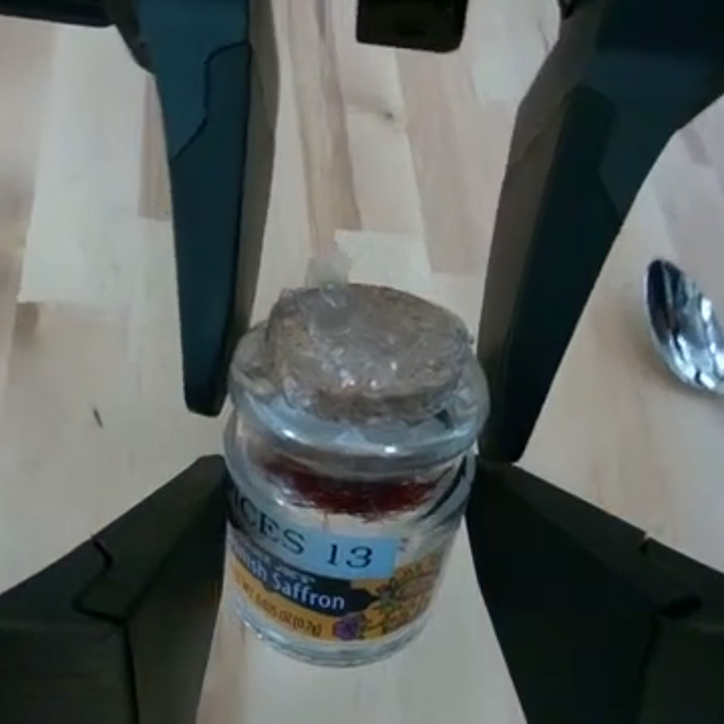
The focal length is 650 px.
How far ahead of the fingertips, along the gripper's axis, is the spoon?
Around 18.1 cm
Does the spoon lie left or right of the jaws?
Right
